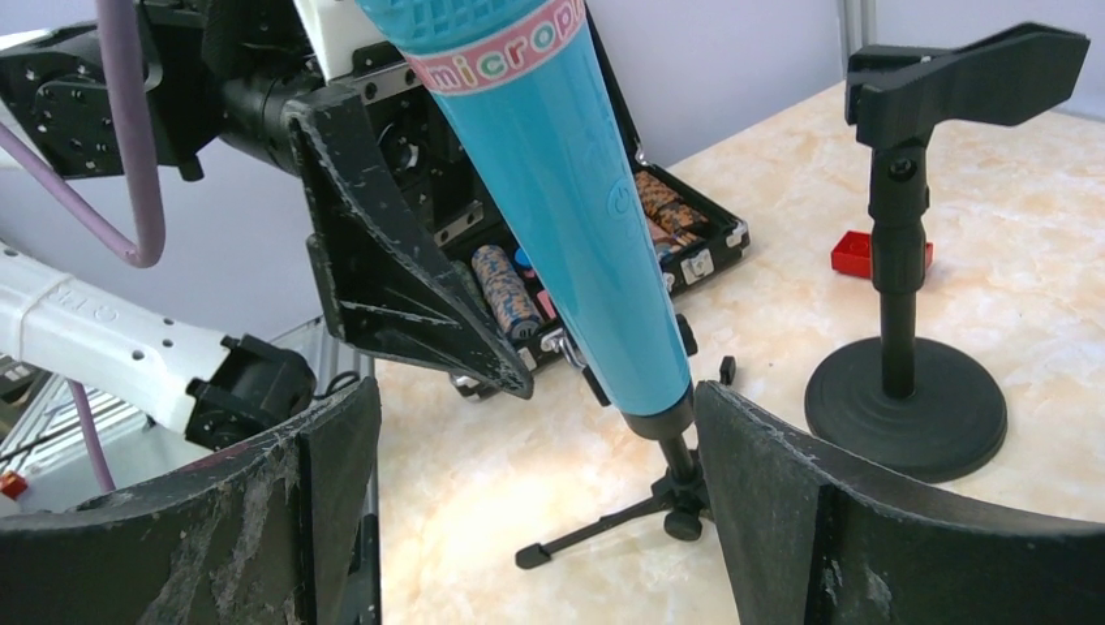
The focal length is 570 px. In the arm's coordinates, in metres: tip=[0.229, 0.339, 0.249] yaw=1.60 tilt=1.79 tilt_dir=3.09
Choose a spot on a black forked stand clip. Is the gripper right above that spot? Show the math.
Black forked stand clip: pixel (903, 397)
Going straight down, the gripper lands: below the picture
Offset right in the picture ≈ 0.162 m
Offset up in the picture ≈ 0.138 m
Picture right, in the arm's axes = (cos(yaw), sin(yaw)) = (cos(1.60), sin(1.60)) = (-0.029, 1.000)
Picture up, in the arm's axes = (-sin(yaw), cos(yaw)) = (-1.000, -0.029)
Move = offset right × picture right + offset up × picture up = 0.162 × (-0.029, 1.000) + 0.138 × (-1.000, -0.029) = (-0.143, 0.158) m
Target = tip + move = (0.229, 0.339) + (-0.143, 0.158) = (0.086, 0.497) m
Length of the move = √((-0.143)² + 0.158²) = 0.213 m
Lined up (within 0.02 m)? 0.213 ≥ 0.02, so no
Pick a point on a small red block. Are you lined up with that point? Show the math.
Small red block: pixel (854, 248)
Going straight down, the gripper lands: below the picture
Offset right in the picture ≈ 0.197 m
Offset up in the picture ≈ 0.289 m
Picture right, in the arm's axes = (cos(yaw), sin(yaw)) = (cos(1.60), sin(1.60)) = (-0.029, 1.000)
Picture up, in the arm's axes = (-sin(yaw), cos(yaw)) = (-1.000, -0.029)
Move = offset right × picture right + offset up × picture up = 0.197 × (-0.029, 1.000) + 0.289 × (-1.000, -0.029) = (-0.295, 0.189) m
Target = tip + move = (0.229, 0.339) + (-0.295, 0.189) = (-0.066, 0.528) m
Length of the move = √((-0.295)² + 0.189²) = 0.350 m
Lined up (within 0.02 m)? 0.350 ≥ 0.02, so no
